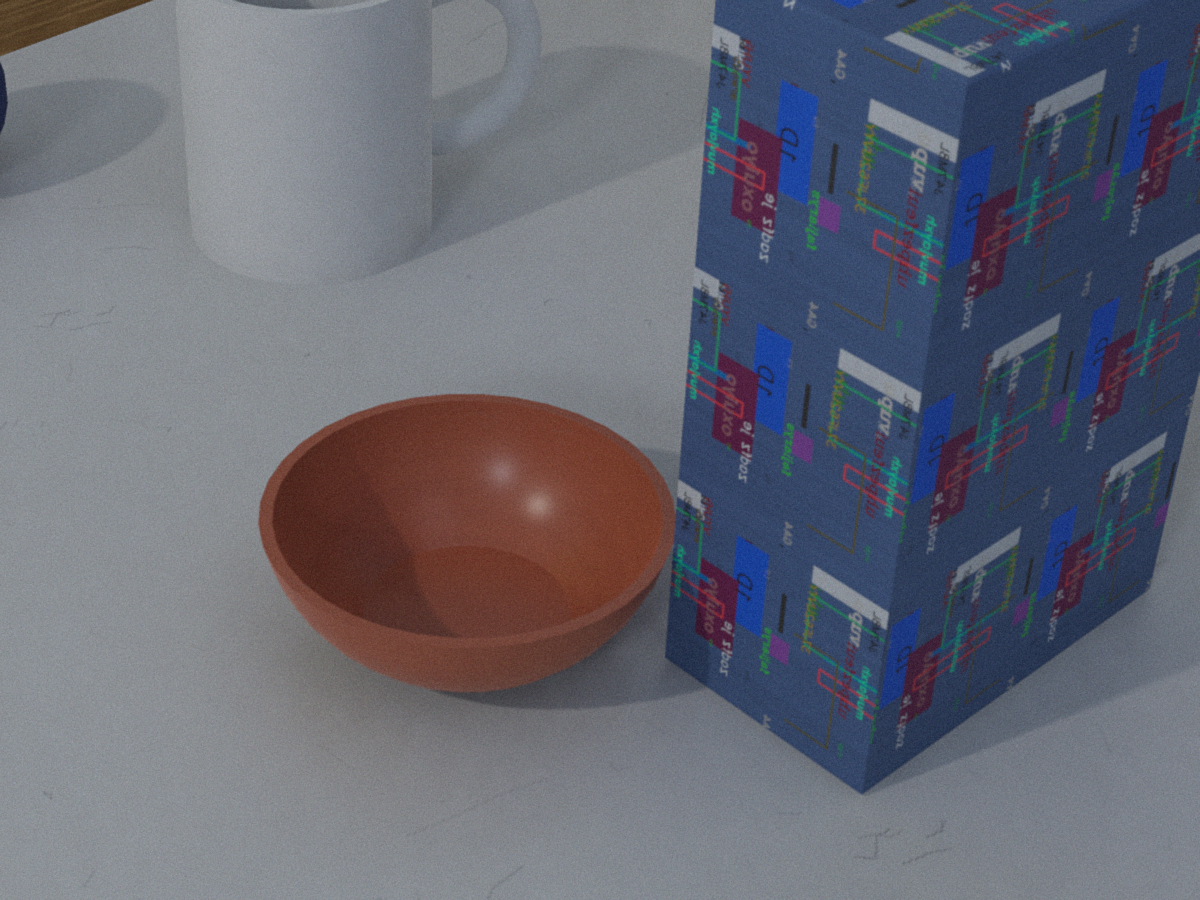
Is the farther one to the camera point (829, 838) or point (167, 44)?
point (167, 44)

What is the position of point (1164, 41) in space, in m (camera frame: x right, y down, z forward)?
(0.105, -0.076, 0.437)

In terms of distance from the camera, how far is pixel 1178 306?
494 millimetres

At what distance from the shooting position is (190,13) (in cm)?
61.5

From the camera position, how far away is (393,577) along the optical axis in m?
0.539

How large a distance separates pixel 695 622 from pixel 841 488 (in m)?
0.066

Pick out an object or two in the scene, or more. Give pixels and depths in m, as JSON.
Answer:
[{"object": "bowl", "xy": [466, 537], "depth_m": 0.550}]

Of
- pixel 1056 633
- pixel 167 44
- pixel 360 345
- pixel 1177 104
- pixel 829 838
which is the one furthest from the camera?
pixel 167 44

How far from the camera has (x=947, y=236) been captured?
413 millimetres

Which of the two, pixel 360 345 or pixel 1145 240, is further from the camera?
pixel 360 345

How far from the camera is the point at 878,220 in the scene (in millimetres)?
423

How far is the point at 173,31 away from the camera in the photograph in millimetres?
771

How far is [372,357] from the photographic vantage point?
62.0 cm

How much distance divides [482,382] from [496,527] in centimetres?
7.1

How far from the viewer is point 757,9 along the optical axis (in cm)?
42.5

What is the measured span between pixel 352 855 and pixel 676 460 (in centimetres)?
15.6

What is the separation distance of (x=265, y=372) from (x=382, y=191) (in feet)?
0.210

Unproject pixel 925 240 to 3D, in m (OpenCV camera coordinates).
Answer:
(0.058, -0.037, 0.417)
